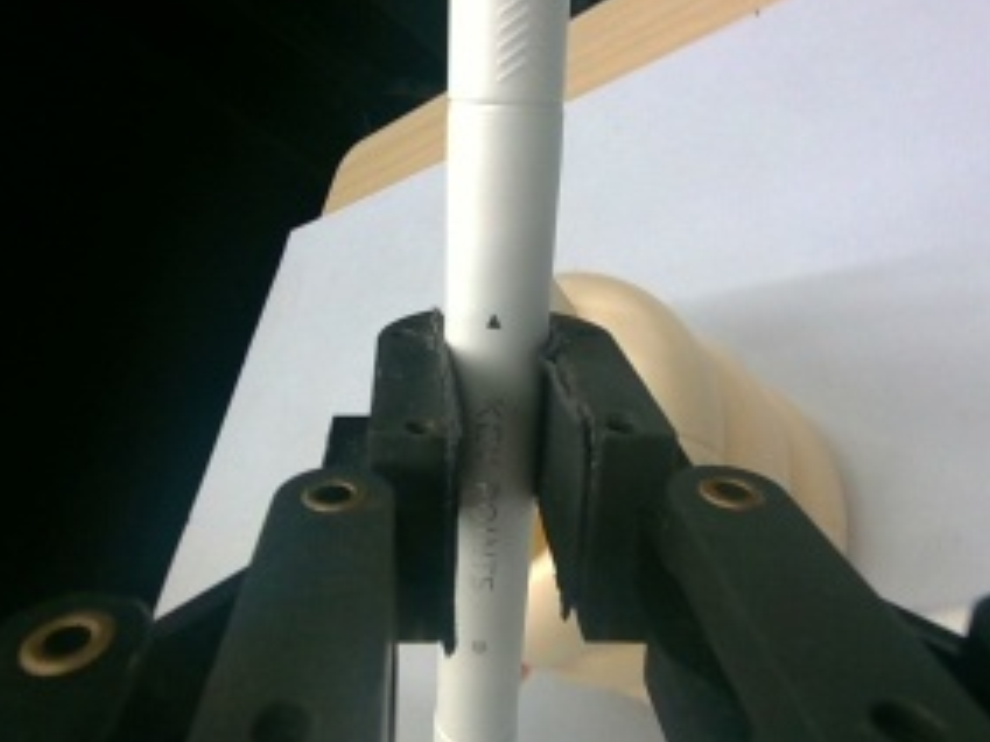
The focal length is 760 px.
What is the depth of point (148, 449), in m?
1.162
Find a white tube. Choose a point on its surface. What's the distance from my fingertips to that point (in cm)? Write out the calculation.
Where the fingertips would meet: at (482, 375), depth: about 11.2 cm
White tube: at (498, 362), depth: about 9.6 cm
Ahead = object depth - fingertip depth = 9.6 - 11.2 = -1.6 cm
Right of the fingertips: about 0.1 cm
Down from the fingertips: about -0.3 cm
Distance = sqrt(ahead^2 + right^2 + down^2) = sqrt((-1.6)^2 + 0.1^2 + (-0.3)^2) = 1.6 cm
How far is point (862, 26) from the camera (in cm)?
28.4
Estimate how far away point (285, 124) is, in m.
1.387
